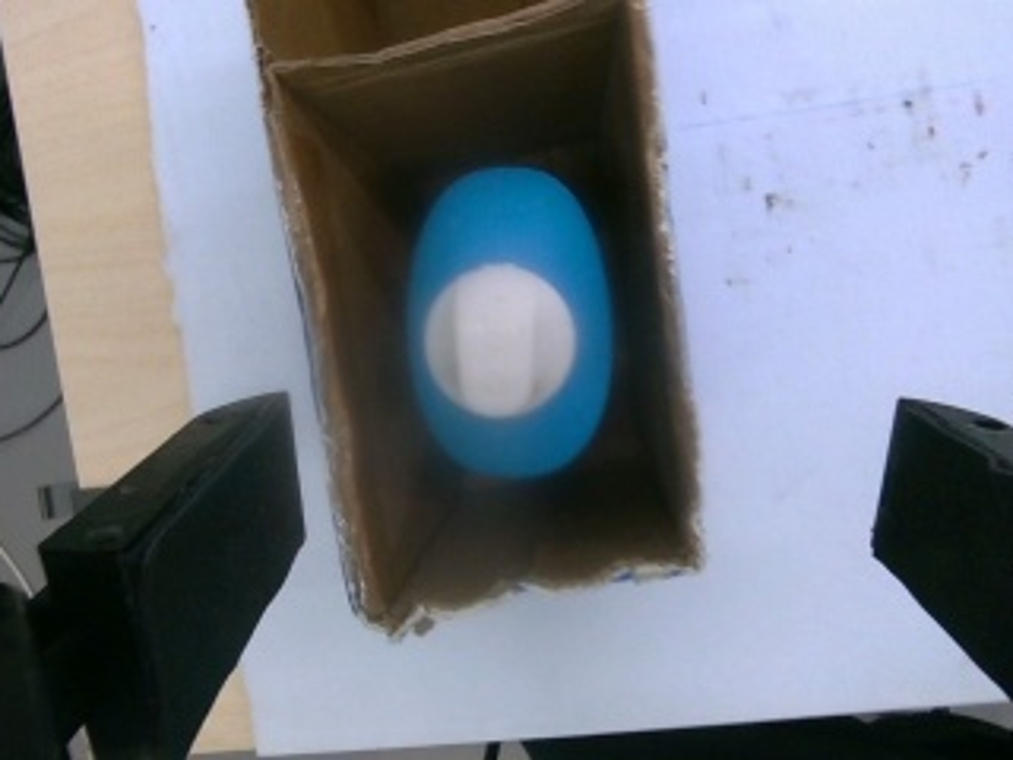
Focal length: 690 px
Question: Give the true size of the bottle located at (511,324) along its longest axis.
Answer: It measures roughly 8.0 centimeters.

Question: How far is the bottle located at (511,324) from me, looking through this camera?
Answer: 14.1 centimeters.

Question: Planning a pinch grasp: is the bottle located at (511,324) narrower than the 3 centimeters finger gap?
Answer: no

